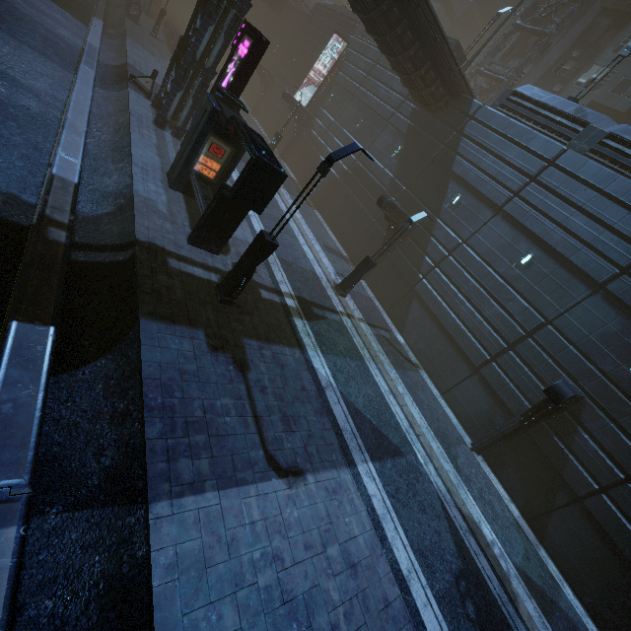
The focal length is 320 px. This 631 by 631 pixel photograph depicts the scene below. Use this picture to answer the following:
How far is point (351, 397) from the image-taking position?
10672 mm

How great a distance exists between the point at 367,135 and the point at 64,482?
89.3 ft

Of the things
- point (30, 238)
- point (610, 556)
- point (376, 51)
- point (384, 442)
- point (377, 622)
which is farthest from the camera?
point (376, 51)

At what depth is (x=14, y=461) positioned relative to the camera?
4449 mm

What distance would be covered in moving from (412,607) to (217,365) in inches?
267

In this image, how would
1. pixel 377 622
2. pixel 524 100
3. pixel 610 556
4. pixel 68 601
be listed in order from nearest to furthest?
pixel 68 601, pixel 377 622, pixel 610 556, pixel 524 100

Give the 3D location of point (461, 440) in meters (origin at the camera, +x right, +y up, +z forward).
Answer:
(6.69, -5.70, 14.42)

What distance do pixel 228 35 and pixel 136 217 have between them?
10.6m

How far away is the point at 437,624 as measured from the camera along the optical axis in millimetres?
6844

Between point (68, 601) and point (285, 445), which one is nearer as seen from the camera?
point (68, 601)

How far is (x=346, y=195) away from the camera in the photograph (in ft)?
80.9

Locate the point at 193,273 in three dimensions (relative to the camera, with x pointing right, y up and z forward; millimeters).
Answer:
(-3675, 1265, 9523)

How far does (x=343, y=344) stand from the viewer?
13000mm

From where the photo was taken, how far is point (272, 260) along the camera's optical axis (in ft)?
45.7

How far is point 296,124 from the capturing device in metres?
29.9

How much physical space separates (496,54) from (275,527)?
44.5 m

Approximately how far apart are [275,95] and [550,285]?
36290mm

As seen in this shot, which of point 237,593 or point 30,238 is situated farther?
point 30,238

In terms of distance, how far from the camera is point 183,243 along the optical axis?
33.7ft

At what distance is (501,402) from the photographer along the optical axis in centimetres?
1470

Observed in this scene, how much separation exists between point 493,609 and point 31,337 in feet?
41.1

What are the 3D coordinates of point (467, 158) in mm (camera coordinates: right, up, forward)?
(8834, 9120, 18297)

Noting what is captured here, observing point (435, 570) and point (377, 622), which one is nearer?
point (377, 622)
